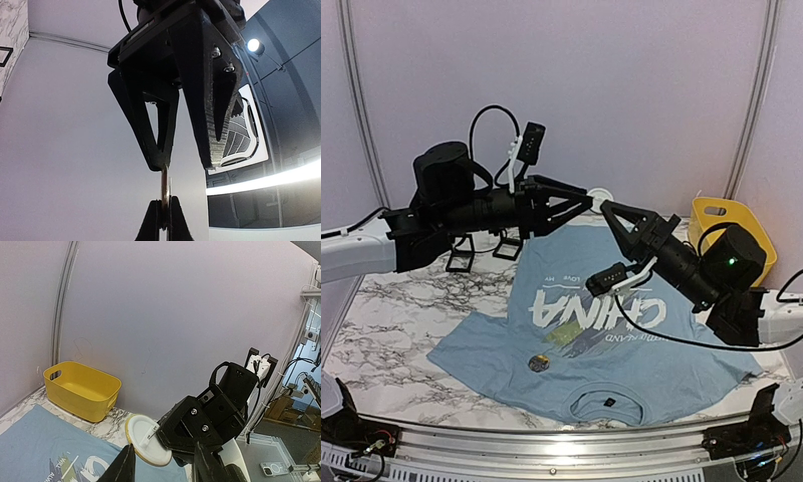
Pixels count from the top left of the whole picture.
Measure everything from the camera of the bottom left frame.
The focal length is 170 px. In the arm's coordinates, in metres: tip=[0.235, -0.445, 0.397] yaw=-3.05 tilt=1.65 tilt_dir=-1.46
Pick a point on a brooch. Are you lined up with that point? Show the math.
Brooch: pixel (145, 442)
Where the gripper would land if lowered straight down: (160, 462)
Offset right in the image ≈ -0.011 m
Offset up in the image ≈ 0.010 m
Image right, in the arm's axes = (cos(yaw), sin(yaw)) = (cos(-3.05), sin(-3.05)) = (-0.996, -0.091)
Image up, in the arm's axes = (-sin(yaw), cos(yaw)) = (0.091, -0.996)
Move = offset right × image right + offset up × image up = -0.011 × (-0.996, -0.091) + 0.010 × (0.091, -0.996) = (0.012, -0.009) m
Goal = tip + move = (0.235, -0.445) + (0.012, -0.009) = (0.247, -0.454) m
Length of the move = √(0.012² + (-0.009)²) = 0.015 m
Lined up (within 0.02 m)? 0.015 < 0.02, so yes
